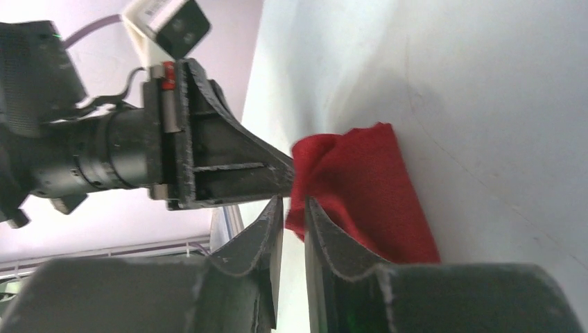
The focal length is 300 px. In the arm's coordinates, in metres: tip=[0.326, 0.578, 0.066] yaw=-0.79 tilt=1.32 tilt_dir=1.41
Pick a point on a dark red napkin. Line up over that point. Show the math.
Dark red napkin: pixel (349, 168)
Spot straight below the gripper: (326, 199)
Error right in the picture ≈ 0.012 m
Error up in the picture ≈ 0.016 m
Picture right, in the arm's axes = (cos(yaw), sin(yaw)) = (cos(-0.79), sin(-0.79)) = (0.704, -0.710)
Picture up, in the arm's axes = (-sin(yaw), cos(yaw)) = (0.710, 0.704)
Move = error right × picture right + error up × picture up = 0.012 × (0.704, -0.710) + 0.016 × (0.710, 0.704) = (0.020, 0.003) m
Goal = tip + move = (0.326, 0.578) + (0.020, 0.003) = (0.346, 0.581) m
Length of the move = √(0.020² + 0.003²) = 0.02022 m
Lined up to begin with (within 0.02 m)? 0.02022 ≥ 0.02, so no
